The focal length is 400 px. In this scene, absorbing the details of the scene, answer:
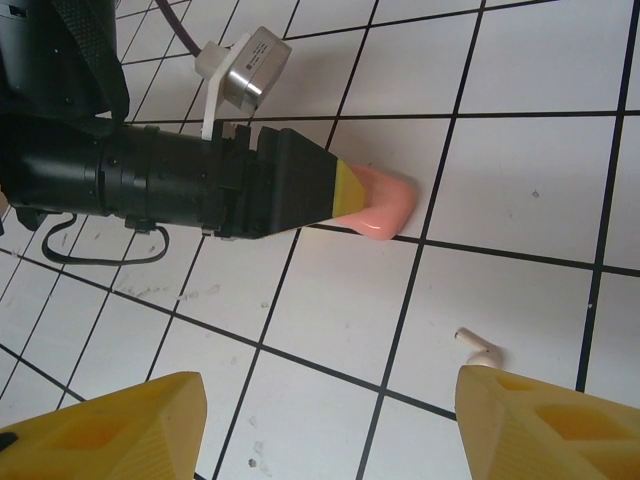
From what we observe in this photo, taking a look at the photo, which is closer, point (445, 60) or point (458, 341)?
point (458, 341)

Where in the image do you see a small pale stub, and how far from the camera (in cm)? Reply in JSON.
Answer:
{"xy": [477, 342], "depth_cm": 22.8}

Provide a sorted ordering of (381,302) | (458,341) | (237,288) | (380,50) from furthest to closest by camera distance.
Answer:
1. (380,50)
2. (237,288)
3. (381,302)
4. (458,341)

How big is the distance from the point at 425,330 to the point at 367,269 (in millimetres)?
58

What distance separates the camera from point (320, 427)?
253 mm

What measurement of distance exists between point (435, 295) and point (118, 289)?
310 mm

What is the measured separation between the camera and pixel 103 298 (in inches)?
15.67

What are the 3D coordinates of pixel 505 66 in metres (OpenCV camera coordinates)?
(0.135, -0.129, 0.285)

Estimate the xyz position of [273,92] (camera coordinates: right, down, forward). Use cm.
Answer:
(-4.6, -15.1, 39.2)

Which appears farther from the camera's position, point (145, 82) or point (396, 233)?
point (145, 82)

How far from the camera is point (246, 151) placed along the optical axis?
0.715ft

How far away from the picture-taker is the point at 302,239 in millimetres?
312

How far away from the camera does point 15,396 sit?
407 mm

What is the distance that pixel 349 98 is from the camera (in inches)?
13.52

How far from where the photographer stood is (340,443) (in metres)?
0.24

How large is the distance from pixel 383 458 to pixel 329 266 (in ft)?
0.42

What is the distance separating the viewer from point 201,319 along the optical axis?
12.99 inches

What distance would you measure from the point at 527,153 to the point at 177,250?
0.990 ft
